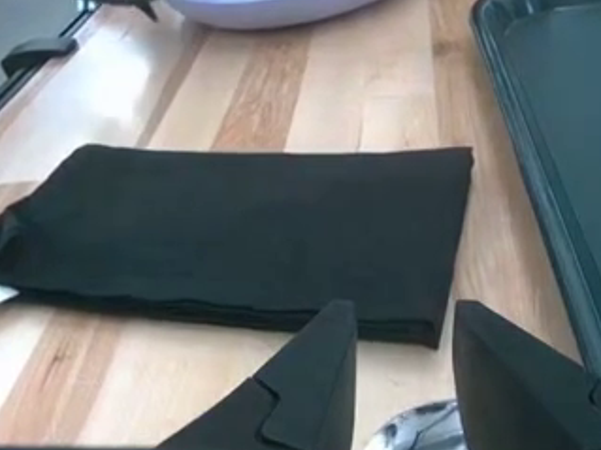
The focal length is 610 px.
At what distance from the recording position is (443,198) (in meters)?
0.282

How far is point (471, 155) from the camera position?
0.994ft

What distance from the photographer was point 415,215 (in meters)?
0.277

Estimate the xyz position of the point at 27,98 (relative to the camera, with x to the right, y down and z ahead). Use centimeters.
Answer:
(-20.5, -9.5, 47.4)

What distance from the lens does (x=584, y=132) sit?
30.7 centimetres

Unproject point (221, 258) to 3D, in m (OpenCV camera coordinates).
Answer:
(-0.035, 0.015, 0.281)

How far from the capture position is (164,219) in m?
0.312

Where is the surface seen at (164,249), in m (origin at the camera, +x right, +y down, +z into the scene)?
(-0.063, 0.011, 0.293)

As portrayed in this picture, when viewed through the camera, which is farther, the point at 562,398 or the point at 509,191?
the point at 509,191

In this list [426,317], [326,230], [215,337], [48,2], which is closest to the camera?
[426,317]

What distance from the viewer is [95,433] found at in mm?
229

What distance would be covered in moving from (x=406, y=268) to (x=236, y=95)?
0.696ft

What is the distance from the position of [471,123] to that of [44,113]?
0.986 ft

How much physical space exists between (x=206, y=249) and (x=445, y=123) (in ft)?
0.503

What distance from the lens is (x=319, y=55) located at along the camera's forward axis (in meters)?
0.438

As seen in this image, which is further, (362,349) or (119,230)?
(119,230)

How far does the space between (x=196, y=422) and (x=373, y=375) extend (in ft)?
0.550

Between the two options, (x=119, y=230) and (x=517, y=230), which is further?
(x=119, y=230)

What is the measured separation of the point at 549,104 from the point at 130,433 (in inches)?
10.57

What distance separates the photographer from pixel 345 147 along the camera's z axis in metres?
0.342

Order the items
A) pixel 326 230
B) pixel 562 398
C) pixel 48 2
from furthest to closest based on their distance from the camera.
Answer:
1. pixel 48 2
2. pixel 326 230
3. pixel 562 398

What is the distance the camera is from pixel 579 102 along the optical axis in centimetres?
32.8

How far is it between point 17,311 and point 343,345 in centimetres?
24.6
